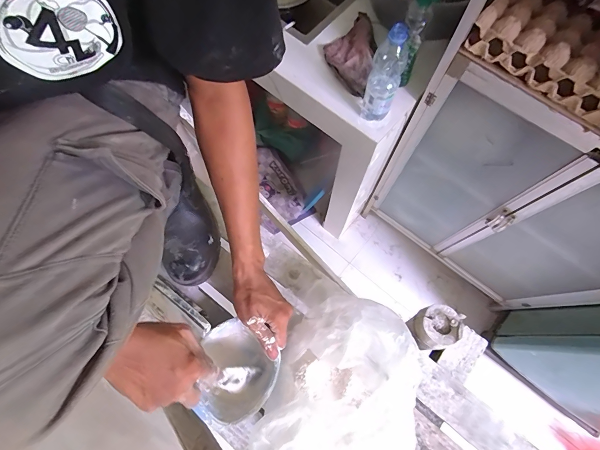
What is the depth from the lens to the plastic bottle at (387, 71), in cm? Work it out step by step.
Edges: (400, 22), (373, 120)
True size parallel to the image plane ≈ 22.3 cm
Apparent size = √((400 − 373)² + (120 − 22)²) = 102 px
Focal length ≈ 330 px
Depth = focal length × true size / apparent size = 330 × 22.3 / 102 = 72.1 cm
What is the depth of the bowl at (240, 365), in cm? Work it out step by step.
Edges: (235, 317), (235, 423)
True size parallel to the image plane ≈ 15.7 cm
Apparent size = 423 − 317 = 106 px
Depth = focal length × true size / apparent size = 330 × 15.7 / 106 = 48.9 cm
